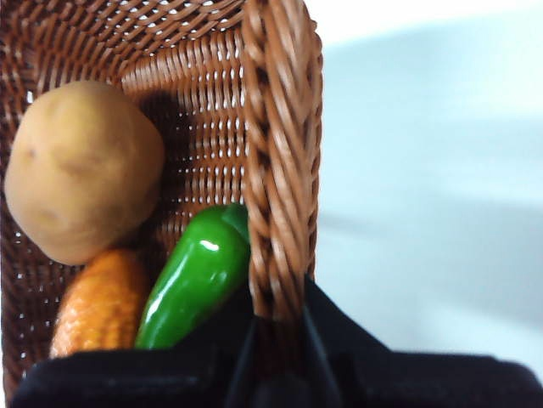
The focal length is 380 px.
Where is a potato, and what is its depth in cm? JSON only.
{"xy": [81, 170], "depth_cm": 16.9}
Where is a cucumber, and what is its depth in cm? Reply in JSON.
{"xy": [195, 275], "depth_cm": 13.3}
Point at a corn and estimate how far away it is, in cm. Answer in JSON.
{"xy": [102, 301], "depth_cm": 17.0}
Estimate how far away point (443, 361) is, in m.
0.06
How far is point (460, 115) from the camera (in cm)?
26.4
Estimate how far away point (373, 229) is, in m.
0.28
